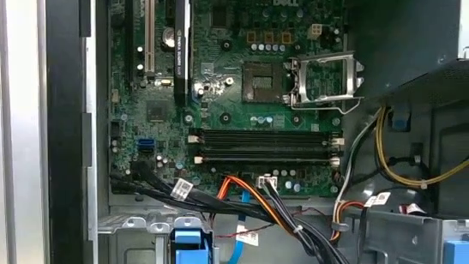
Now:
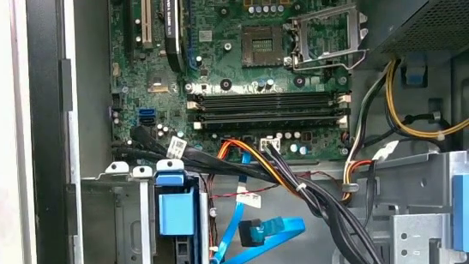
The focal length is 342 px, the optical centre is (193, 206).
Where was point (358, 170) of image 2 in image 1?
[348, 210]
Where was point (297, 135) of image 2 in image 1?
[292, 172]
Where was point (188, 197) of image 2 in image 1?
[203, 254]
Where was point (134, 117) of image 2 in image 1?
[132, 145]
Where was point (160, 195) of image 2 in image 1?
[177, 251]
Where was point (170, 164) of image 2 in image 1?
[187, 221]
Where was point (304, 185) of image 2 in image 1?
[301, 227]
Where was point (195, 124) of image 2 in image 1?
[196, 159]
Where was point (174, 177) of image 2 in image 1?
[192, 236]
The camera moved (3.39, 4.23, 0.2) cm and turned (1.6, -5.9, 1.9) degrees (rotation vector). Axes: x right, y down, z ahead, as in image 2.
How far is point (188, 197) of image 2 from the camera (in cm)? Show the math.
Match in image 1: (203, 254)
Lens distortion: small
Corrected for the turn = (203, 254) rotated by (-1.6, 5.9, -1.9) degrees = (240, 263)
Disparity in y = 263 − 197 = 66 px
Pixels from centre = 263 − 206 = 57 px
Depth = (focal length × move down − pixels from centre × move ahead) ÷ disparity = (342 × 4.23 − 57 × 0.2) ÷ 66 = (1446.66 − 11.4) ÷ 66 = 1435.26 ÷ 66 = 21.7 cm
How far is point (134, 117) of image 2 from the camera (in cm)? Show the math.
Match in image 1: (132, 145)
Lens distortion: small
Corrected for the turn = (132, 145) rotated by (-1.6, 5.9, -1.9) degrees = (166, 157)
Disparity in y = 157 − 117 = 40 px
Pixels from centre = 157 − 206 = -49 px
Depth = (focal length × move down − pixels from centre × move ahead) ÷ disparity = (342 × 4.23 − (-49) × 0.2) ÷ 40 = (1446.66 − (-9.8)) ÷ 40 = 1456.46 ÷ 40 = 36.4 cm
